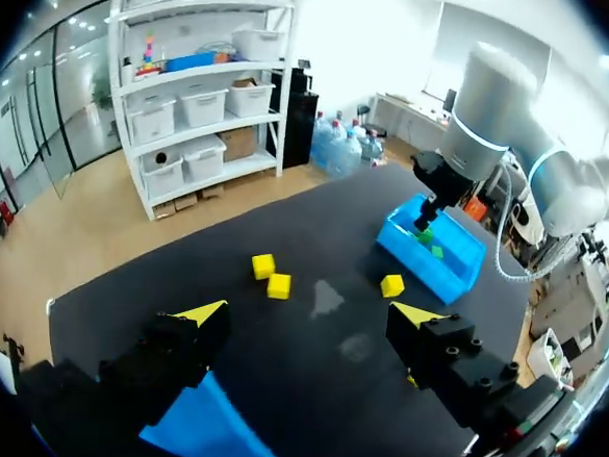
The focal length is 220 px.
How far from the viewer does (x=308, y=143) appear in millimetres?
1867

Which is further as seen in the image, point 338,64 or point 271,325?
point 338,64

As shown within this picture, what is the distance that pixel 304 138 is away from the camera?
1.814 metres

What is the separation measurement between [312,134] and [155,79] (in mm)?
1384

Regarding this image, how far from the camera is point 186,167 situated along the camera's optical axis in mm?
1374

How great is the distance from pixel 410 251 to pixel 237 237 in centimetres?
34.6

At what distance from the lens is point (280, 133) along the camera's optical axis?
1594mm

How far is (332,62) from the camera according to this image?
1.829 metres

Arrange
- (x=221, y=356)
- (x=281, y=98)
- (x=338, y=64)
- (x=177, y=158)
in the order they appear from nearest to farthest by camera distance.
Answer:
(x=221, y=356), (x=177, y=158), (x=281, y=98), (x=338, y=64)

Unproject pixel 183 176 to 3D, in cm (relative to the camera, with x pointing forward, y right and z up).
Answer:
(139.5, -88.1, 37.6)

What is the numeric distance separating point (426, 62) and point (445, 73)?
1.566 ft

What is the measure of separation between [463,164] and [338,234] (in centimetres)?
29.3

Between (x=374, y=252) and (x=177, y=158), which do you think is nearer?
(x=374, y=252)

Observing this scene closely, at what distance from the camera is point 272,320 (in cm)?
32.3

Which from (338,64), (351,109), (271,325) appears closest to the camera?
(271,325)

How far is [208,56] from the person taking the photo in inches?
34.81

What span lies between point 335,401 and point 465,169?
0.380 meters

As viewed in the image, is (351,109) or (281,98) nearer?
(281,98)

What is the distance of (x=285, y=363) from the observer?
0.909ft

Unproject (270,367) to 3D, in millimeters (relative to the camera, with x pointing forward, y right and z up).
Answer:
(269, -50, -202)

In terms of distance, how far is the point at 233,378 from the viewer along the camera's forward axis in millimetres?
248

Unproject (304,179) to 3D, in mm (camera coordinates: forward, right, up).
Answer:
(1878, -1, 425)

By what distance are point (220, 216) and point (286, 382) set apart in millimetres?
1364
